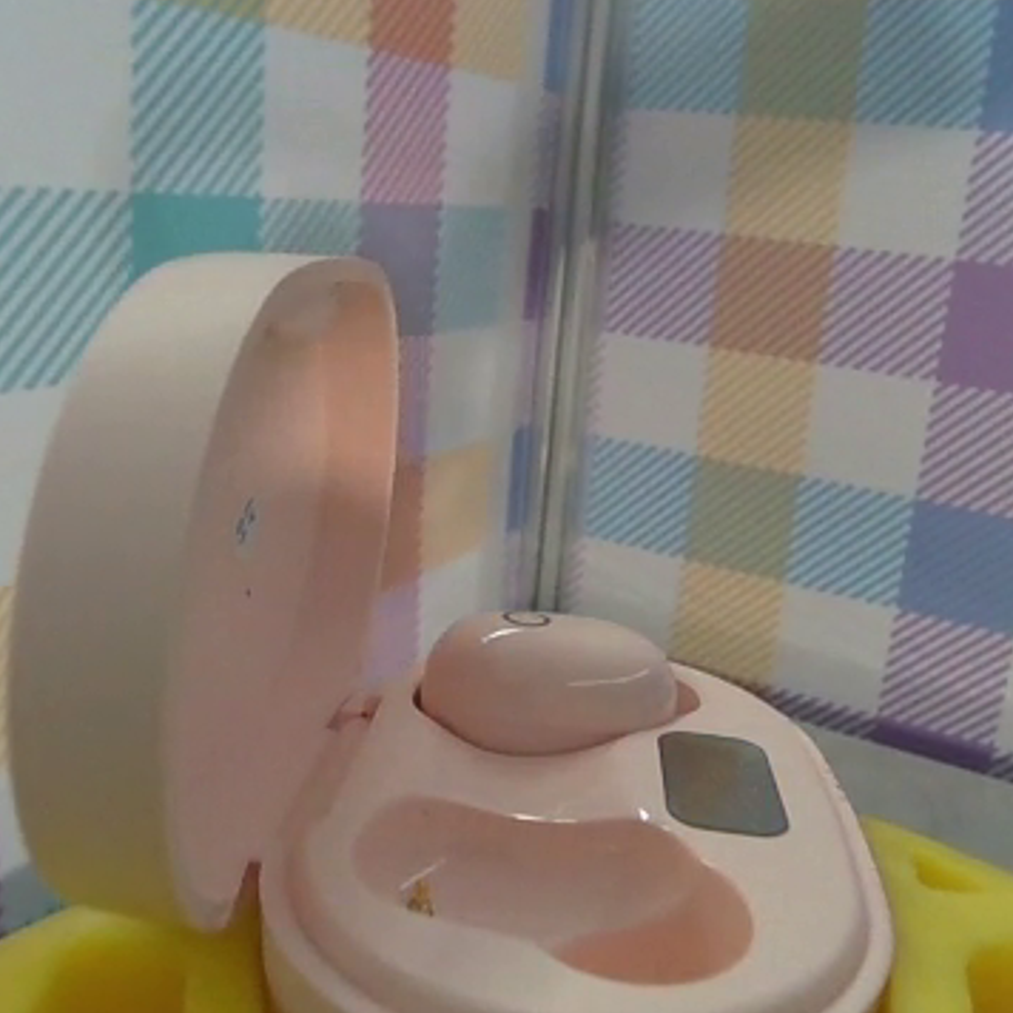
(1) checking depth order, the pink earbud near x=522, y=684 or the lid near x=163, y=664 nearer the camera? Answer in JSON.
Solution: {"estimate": "lid"}
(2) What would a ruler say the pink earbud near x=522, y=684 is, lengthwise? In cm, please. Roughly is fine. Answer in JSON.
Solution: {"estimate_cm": 2}
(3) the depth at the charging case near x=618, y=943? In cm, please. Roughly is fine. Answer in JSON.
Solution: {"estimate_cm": 7}
